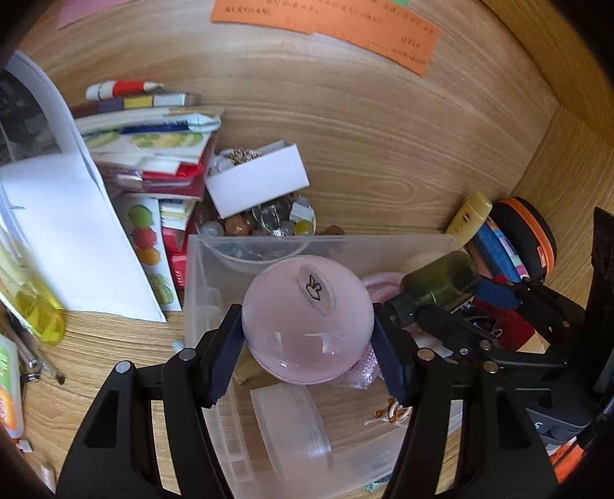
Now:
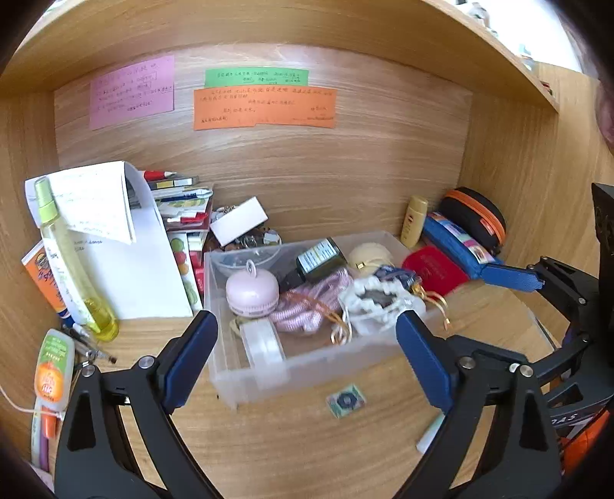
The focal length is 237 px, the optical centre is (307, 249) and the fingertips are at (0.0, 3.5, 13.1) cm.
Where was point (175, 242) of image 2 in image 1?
[138, 212]
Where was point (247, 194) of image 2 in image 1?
[274, 135]
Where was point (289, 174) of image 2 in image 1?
[343, 119]
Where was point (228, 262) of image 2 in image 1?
[228, 249]
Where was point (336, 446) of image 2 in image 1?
out of view
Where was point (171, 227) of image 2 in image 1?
[127, 188]
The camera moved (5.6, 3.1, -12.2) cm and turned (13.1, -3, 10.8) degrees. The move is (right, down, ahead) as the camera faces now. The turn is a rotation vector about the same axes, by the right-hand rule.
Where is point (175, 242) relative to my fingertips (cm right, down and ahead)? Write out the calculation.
In image 1: (138, 212)
Lens distortion: large, but it has little effect on this depth
Without the rotation = (138, 212) rotated by (-13.1, 3, -10.8) degrees = (156, 297)
Shift in y = 297 − 242 = 55 px
Pixels from centre = 297 − 249 = 48 px
Depth = (focal length × move down − pixels from centre × move ahead) / shift = (237 × 3.1 − 48 × (-12.2)) / 55 = (734.7 − (-585.6)) / 55 = 1320.3 / 55 = 24.0 cm
Right of the camera ≈ -15.0 cm
Down from the camera ≈ -0.8 cm
Offset = (right, down, depth) − fingertips = (-15.0, -0.8, 24.0) − (0.0, 3.5, 13.1) = (-15.0, -4.3, 10.9) cm
Is that point where the fingertips would close? no
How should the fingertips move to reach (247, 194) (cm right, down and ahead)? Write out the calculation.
In image 1: (274, 135)
Lens distortion: small
Without the rotation = (274, 135) rotated by (-13.1, 3, -10.8) degrees = (274, 203)
Shift in x = 274 − 247 = 27 px
Pixels from centre = 274 − 307 = -33 px
Depth = (focal length × move right − pixels from centre × move ahead) / shift = (237 × 5.6 − (-33) × (-12.2)) / 27 = (1327.2 − 402.6) / 27 = 924.6 / 27 = 34.2 cm
Right of the camera ≈ -9.1 cm
Down from the camera ≈ -8.3 cm
Offset = (right, down, depth) − fingertips = (-9.1, -8.3, 34.2) − (0.0, 3.5, 13.1) = (-9.1, -11.8, 21.1) cm
Is that point where the fingertips would close? no
